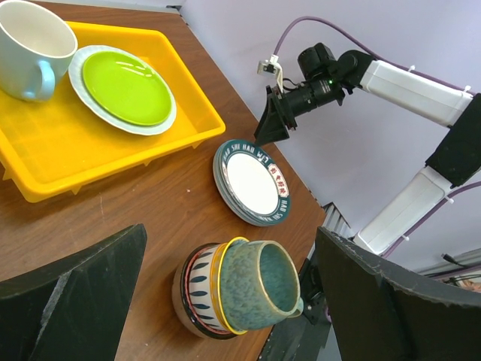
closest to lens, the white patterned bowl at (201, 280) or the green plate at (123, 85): the white patterned bowl
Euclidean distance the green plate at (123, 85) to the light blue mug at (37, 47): 5.3 inches
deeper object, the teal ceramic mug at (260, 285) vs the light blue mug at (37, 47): the light blue mug
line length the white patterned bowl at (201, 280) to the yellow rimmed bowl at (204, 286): 0.4 inches
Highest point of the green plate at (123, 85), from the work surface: 1.7 inches
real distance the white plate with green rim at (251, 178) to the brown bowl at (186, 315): 13.0 inches
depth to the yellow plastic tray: 15.9 inches
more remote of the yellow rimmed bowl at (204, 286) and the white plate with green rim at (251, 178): the white plate with green rim
